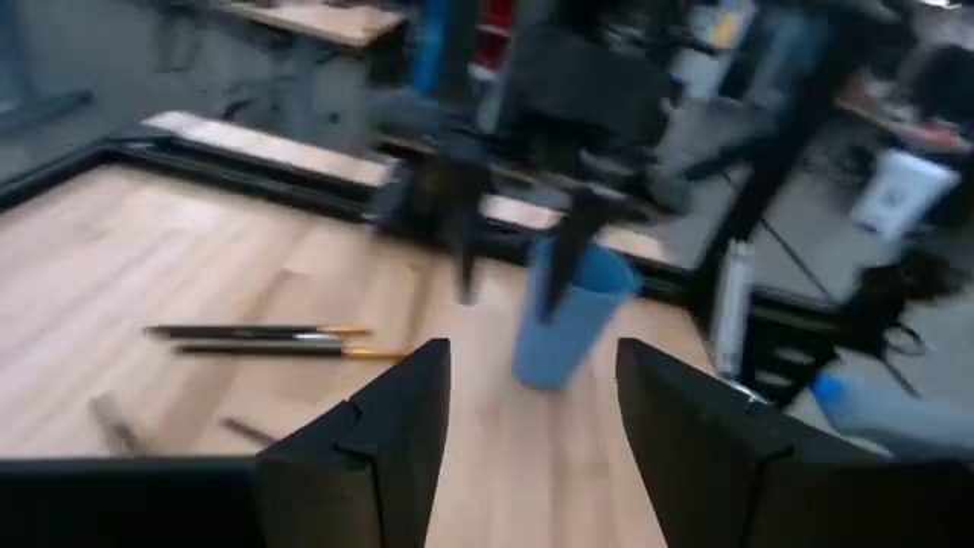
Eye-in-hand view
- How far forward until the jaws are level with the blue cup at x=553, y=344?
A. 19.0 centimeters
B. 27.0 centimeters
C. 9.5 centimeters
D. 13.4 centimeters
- B
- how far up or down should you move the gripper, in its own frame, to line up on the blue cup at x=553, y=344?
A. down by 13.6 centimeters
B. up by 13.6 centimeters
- A
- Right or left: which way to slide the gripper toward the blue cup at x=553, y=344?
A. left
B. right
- B
